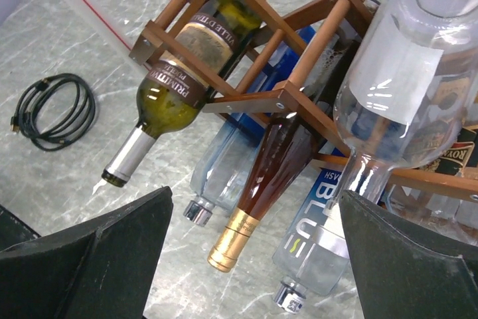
Of the two upright gridlines in a rule-of-thirds overlay, which one, right or left, is closer to the white label at column 390, row 81? Answer: right
To grab the green wine bottle at column 216, row 34 from the side while staying clear of the dark bottle at column 292, row 142, approach from its right or left side, camera's view? Answer: left
If the gripper must move toward the green wine bottle at column 216, row 34, should it shift right or left in this view? Answer: left
As a shutter curtain closes across the frame starting from the left, which is hidden last, the white label at column 390, row 81 or the dark bottle at column 292, row 142? Answer: the white label
Suppose you tipped the photo onto its side so its top edge faced right. Which of the dark bottle at column 292, row 142 or the white label at column 390, row 81 would sit nearer the right edge? Answer: the white label
If the only one of the dark bottle at column 292, row 142 and the white label at column 390, row 81 left unmoved is the one nearest the lens, is the dark bottle at column 292, row 142 left unmoved? Answer: no
